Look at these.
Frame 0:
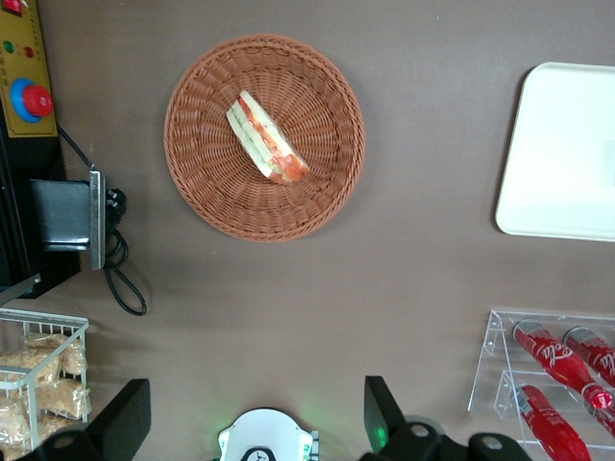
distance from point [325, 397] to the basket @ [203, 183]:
45.7 centimetres
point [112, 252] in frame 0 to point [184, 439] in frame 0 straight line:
40.5 centimetres
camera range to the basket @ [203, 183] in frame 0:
58.8 centimetres
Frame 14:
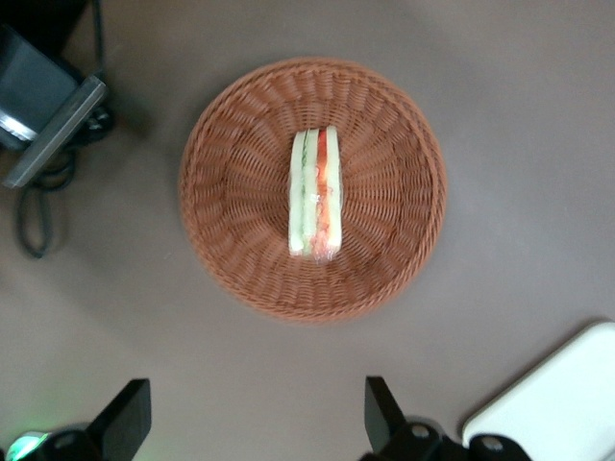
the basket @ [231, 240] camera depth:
45.4 centimetres
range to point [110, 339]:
51.9 centimetres
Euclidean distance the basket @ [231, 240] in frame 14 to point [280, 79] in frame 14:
19.3 centimetres
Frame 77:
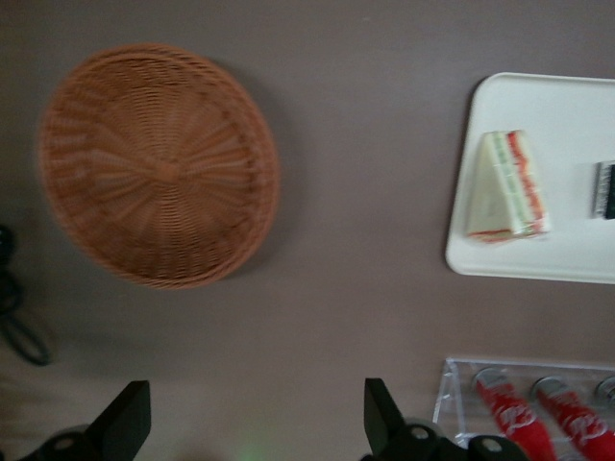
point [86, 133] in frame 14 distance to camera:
41.0 centimetres
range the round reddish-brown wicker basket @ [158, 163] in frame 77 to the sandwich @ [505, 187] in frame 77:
44.0 centimetres
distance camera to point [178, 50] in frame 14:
43.4 centimetres
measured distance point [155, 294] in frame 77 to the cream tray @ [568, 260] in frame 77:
60.1 centimetres
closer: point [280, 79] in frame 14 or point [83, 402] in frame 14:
Point [280, 79] in frame 14
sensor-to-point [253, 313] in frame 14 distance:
50.1 centimetres
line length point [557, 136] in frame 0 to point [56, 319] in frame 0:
91.6 centimetres
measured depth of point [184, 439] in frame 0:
74.4 centimetres
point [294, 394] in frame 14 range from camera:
52.4 centimetres
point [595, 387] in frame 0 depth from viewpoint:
50.5 centimetres
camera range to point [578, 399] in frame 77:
53.1 centimetres
